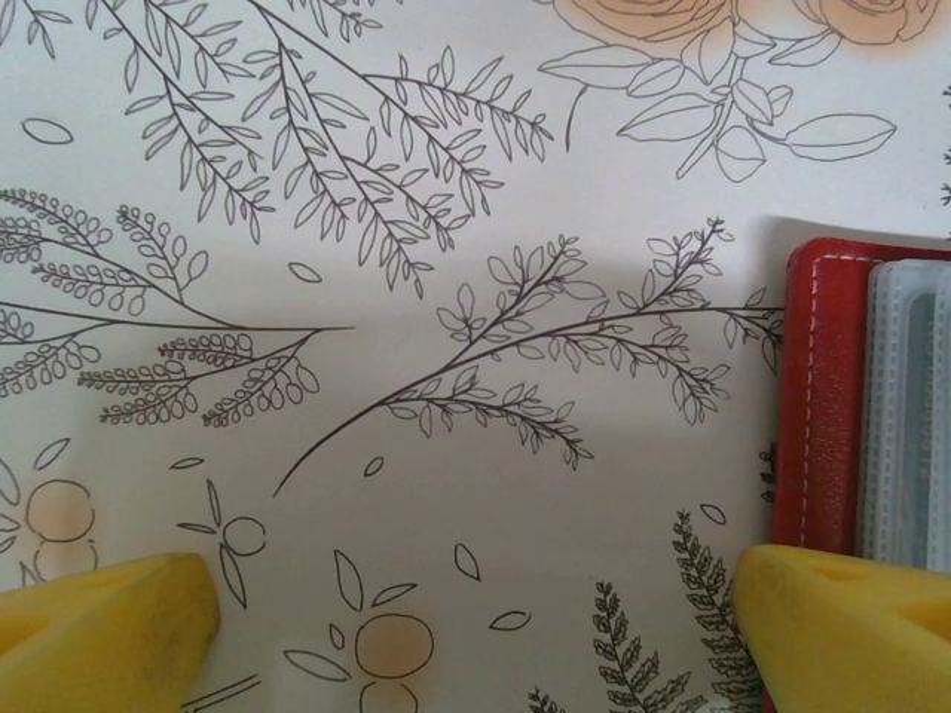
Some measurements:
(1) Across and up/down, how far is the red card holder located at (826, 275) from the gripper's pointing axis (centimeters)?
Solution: right: 5.4 centimeters and up: 4.3 centimeters
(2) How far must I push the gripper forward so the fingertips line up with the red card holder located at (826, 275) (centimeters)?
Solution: 2.1 centimeters
